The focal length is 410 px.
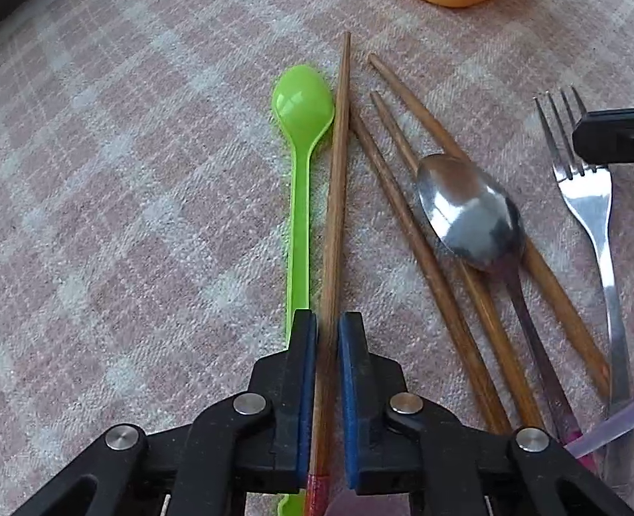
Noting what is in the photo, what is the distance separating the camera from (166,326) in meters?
0.134

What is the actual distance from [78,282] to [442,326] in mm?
134

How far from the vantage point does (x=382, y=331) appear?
13.4 centimetres

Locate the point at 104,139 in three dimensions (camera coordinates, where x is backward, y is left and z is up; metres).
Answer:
(-0.155, 0.092, 0.049)

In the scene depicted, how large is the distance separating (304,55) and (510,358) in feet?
0.490

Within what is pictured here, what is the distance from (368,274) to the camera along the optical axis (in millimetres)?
140

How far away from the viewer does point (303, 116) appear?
14.8cm

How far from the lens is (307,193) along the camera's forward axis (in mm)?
146

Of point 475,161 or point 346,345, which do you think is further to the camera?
point 475,161

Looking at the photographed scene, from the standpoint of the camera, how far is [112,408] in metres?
0.126

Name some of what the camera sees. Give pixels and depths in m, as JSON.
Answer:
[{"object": "checked cloth", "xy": [58, 199], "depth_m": 0.147}, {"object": "metal spoon", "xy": [469, 213], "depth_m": 0.132}, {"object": "green spoon", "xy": [301, 173], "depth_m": 0.147}]

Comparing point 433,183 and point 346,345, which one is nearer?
point 346,345

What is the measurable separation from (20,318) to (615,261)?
246 mm

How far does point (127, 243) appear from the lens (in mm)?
142

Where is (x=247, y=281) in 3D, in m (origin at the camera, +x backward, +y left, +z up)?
(-0.139, 0.024, -0.008)

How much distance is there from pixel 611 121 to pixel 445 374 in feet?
0.371

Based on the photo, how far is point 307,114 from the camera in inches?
5.83
